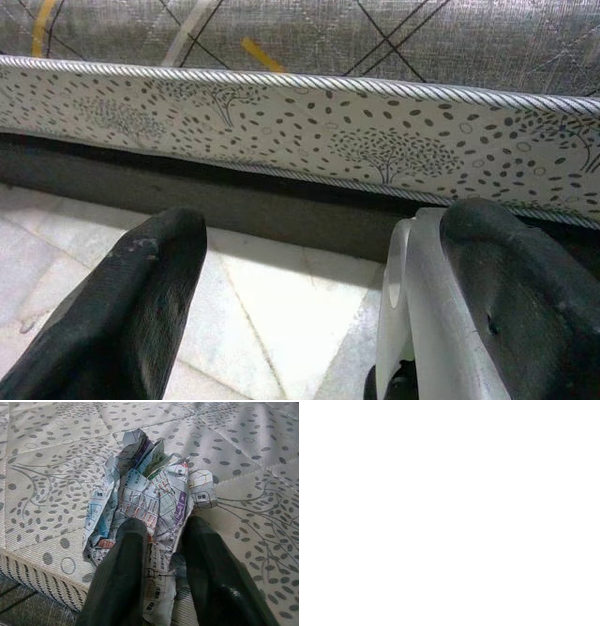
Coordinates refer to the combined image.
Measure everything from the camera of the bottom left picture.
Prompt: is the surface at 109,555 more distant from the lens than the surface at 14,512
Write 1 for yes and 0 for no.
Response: 0

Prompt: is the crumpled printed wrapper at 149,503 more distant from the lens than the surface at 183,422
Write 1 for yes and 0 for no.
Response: 0

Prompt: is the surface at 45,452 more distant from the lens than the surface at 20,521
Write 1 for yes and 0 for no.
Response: 1

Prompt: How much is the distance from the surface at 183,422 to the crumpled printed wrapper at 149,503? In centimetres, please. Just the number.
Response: 12.8

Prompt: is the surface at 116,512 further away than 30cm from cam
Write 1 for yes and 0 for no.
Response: 0

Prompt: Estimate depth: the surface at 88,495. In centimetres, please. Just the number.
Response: 13.0

